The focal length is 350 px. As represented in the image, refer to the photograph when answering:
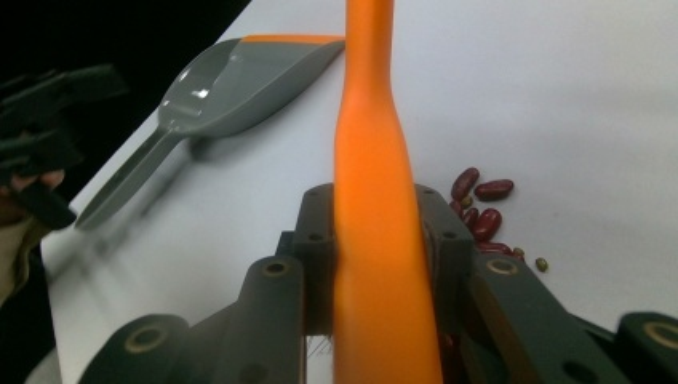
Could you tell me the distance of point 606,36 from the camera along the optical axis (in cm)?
16.5

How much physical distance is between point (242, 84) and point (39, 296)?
0.283 metres

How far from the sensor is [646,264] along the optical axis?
0.370 ft

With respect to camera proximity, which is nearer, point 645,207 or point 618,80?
point 645,207

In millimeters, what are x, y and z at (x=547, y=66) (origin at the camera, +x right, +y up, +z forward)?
(106, 64, 174)

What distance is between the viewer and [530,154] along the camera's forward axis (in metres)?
0.154

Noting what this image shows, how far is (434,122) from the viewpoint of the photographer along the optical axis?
7.57 inches

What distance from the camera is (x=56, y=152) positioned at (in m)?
0.203

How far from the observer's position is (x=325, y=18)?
1.097ft

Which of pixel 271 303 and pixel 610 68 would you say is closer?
pixel 271 303

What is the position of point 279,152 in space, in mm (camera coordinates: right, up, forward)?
(-43, 29, 253)

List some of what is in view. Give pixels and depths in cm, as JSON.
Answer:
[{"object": "handle", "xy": [374, 208], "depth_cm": 8.5}]

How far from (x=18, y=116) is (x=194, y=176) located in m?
0.126

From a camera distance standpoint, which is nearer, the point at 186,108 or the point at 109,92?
the point at 109,92

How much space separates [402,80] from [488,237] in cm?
12.4

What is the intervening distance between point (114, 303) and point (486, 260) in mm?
280

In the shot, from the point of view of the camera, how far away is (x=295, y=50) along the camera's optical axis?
12.48 inches

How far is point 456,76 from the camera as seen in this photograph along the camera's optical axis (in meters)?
0.203
